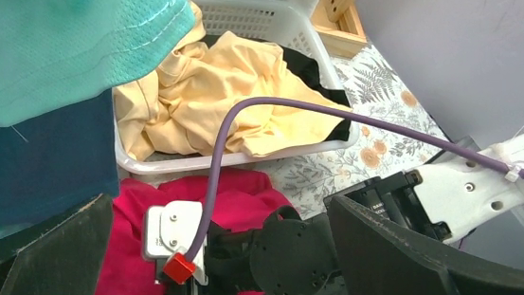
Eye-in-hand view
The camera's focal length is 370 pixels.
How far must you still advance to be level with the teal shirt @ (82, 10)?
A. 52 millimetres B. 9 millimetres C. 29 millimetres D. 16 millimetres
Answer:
C.
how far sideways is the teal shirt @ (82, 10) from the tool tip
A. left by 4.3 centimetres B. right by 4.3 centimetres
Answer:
A.
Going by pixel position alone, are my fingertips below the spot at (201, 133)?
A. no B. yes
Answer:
B.
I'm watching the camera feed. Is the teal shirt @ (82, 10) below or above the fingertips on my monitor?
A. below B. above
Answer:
B.
